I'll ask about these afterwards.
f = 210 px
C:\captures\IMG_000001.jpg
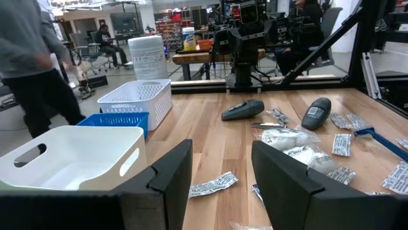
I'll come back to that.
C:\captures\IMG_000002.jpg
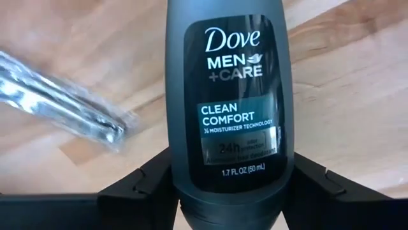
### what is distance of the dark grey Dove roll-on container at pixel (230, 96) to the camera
Close to 61 mm.

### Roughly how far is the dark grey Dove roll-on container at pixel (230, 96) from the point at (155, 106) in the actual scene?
~53 mm

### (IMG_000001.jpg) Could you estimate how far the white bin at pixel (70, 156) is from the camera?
It's roughly 413 mm from the lens.

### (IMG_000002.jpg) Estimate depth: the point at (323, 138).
Its depth is about 102 mm.

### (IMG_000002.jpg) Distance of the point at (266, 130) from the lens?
I'd say 64 mm.

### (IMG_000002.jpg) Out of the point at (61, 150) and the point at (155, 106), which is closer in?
The point at (155, 106), by the look of it.

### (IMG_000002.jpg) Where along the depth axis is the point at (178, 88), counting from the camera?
About 63 mm from the camera.

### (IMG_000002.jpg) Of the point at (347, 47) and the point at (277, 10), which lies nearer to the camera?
Pretty sure it's the point at (277, 10).

